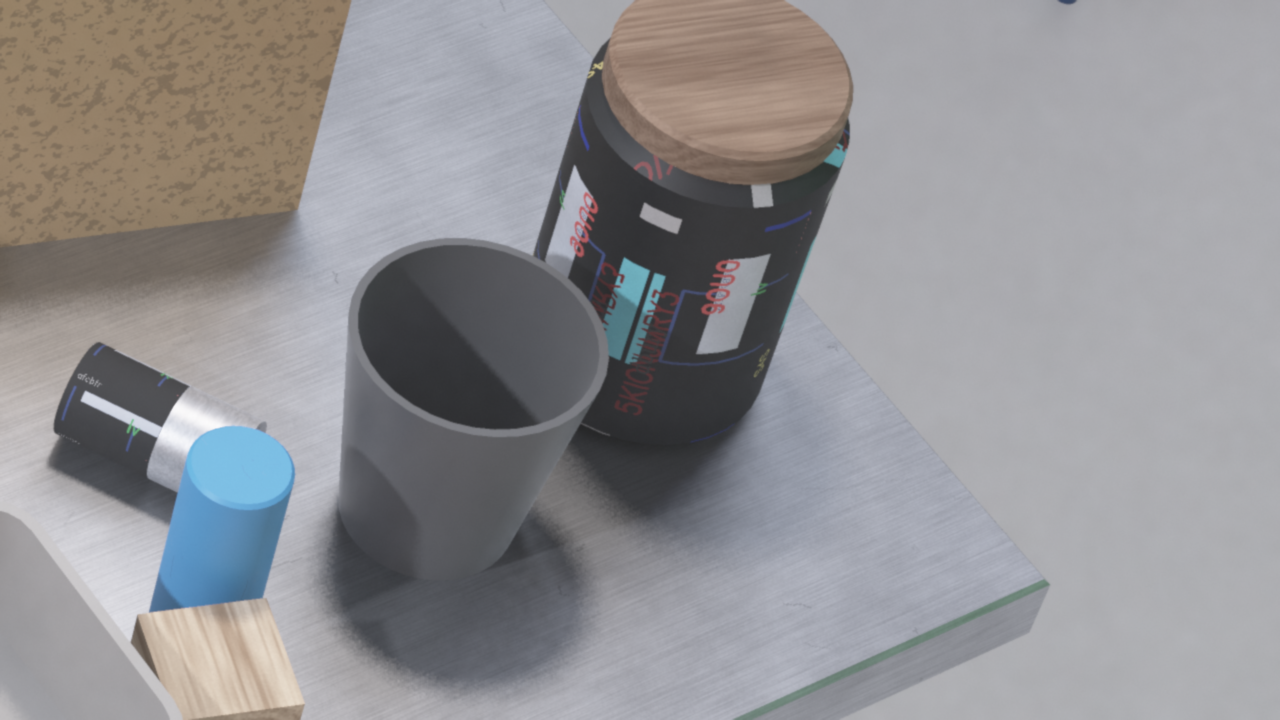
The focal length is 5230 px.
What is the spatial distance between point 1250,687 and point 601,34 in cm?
54.7

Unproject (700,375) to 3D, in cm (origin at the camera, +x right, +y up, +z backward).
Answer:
(2.0, -0.5, -172.5)

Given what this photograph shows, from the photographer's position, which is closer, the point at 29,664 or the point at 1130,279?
the point at 29,664

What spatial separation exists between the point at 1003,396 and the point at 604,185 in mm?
1214

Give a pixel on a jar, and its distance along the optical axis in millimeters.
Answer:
(696,203), 1663 millimeters

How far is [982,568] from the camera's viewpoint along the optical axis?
1.752 metres

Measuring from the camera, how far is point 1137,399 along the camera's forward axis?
2.895 meters

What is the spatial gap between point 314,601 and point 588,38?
1339 mm

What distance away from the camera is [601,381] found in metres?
1.650

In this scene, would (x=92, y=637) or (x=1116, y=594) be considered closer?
(x=92, y=637)

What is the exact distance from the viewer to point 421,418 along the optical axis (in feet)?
5.325

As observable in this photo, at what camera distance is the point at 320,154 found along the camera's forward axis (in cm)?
181.2

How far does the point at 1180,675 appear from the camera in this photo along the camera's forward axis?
9.073 feet

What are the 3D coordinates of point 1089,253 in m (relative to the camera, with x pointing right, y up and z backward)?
(0.255, 0.060, -2.964)

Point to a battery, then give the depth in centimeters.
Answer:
(139, 414), 167.4 centimeters

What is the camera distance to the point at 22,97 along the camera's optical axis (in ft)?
5.564

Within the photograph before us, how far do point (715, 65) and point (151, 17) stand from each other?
0.601 feet

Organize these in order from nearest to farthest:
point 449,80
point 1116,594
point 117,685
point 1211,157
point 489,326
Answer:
point 117,685, point 489,326, point 449,80, point 1116,594, point 1211,157

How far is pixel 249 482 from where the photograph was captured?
5.247 ft
